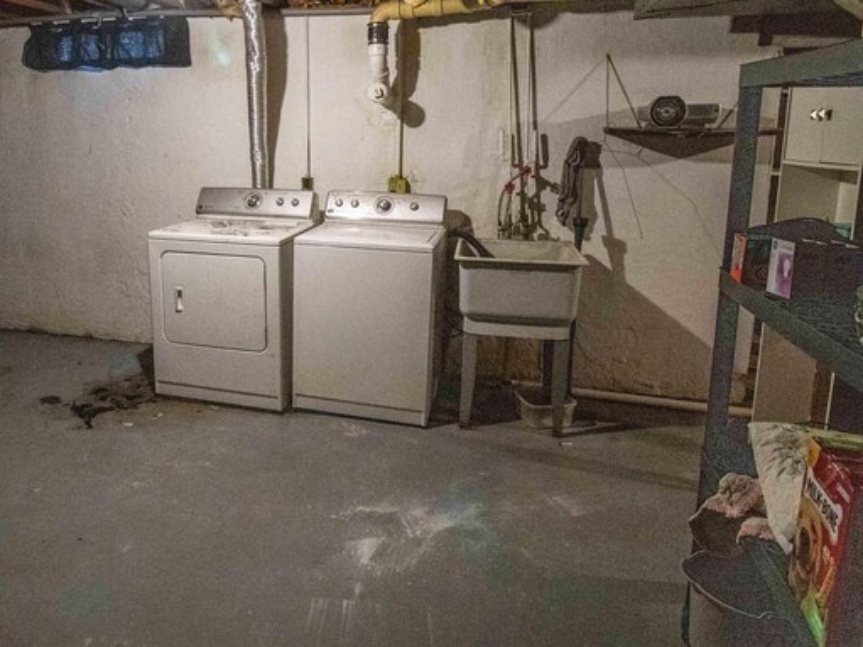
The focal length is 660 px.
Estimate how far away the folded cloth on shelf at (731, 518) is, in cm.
160.4
